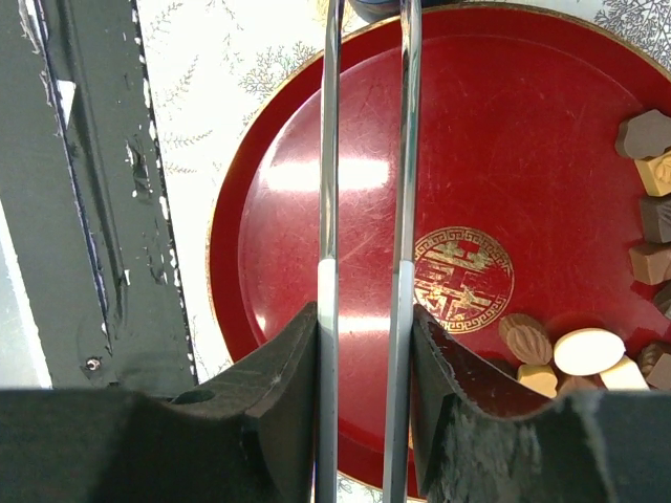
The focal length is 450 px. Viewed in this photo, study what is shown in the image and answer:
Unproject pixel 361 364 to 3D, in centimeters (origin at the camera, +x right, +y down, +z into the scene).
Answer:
(1.8, 7.6, 30.5)

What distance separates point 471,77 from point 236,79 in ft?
0.45

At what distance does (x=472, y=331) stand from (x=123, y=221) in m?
0.24

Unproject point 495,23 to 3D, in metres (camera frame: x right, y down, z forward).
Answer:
(0.081, -0.115, 0.224)

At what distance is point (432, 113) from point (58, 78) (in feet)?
0.76

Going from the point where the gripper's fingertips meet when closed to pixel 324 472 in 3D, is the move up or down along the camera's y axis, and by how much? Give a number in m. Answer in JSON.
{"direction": "down", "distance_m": 0.038}

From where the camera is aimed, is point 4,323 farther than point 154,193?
Yes

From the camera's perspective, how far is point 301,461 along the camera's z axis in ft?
0.34

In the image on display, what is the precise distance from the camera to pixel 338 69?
0.14 metres

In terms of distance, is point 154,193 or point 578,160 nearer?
point 578,160

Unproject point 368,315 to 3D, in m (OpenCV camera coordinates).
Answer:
(0.022, 0.042, 0.294)

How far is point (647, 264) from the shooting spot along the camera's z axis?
0.24m

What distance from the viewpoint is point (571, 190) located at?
0.25m

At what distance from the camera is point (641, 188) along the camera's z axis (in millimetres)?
240

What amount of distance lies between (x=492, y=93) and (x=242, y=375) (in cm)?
21.8

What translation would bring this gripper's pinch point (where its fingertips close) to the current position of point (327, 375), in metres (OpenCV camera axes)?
(-0.012, 0.013, -0.026)

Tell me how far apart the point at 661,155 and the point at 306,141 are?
19.3cm

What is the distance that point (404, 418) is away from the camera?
0.12 metres

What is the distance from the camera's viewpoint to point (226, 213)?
28.0 centimetres

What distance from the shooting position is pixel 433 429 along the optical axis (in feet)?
0.32

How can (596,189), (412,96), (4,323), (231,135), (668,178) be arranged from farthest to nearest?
(4,323), (231,135), (596,189), (668,178), (412,96)

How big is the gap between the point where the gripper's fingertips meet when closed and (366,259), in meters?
0.14

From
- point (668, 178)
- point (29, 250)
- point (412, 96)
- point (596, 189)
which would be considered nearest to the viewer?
point (412, 96)

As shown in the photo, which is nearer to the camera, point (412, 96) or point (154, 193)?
point (412, 96)

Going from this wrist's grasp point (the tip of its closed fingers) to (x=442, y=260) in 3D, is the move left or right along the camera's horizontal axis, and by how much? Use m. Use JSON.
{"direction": "right", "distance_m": 0.056}

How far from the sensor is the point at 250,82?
272 mm

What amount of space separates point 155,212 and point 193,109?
72mm
